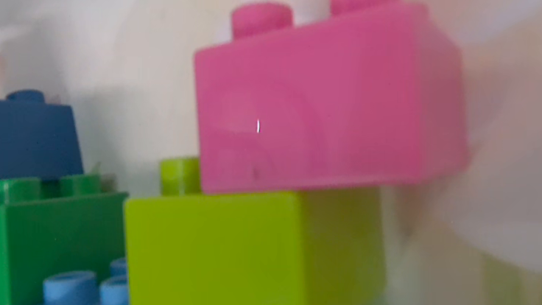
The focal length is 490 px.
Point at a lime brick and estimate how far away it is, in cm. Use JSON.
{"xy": [254, 270], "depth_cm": 6.9}
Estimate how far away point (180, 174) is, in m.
0.080
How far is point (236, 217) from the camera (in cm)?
7.0
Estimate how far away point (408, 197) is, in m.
0.089
